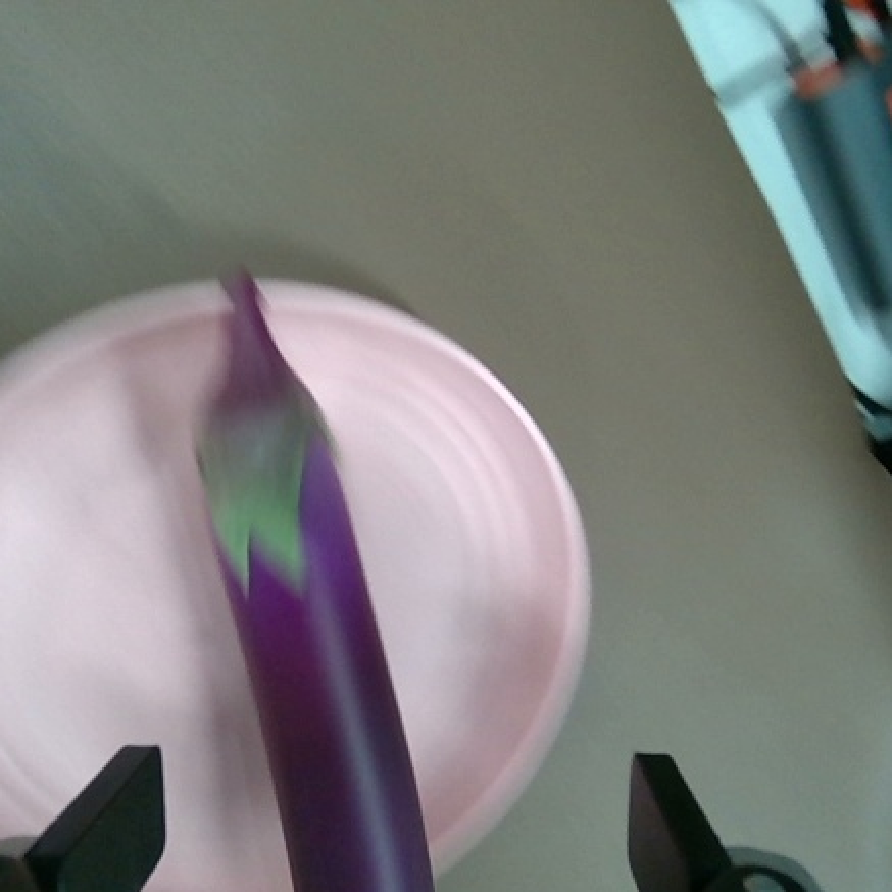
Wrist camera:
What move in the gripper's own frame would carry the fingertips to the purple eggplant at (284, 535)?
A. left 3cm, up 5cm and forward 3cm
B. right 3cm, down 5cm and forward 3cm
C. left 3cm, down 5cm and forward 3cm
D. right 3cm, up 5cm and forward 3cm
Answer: A
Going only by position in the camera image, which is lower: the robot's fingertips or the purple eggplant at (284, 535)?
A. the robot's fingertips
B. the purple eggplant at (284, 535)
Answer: A
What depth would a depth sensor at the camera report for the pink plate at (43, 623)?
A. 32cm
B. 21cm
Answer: B
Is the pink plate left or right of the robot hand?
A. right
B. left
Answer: B
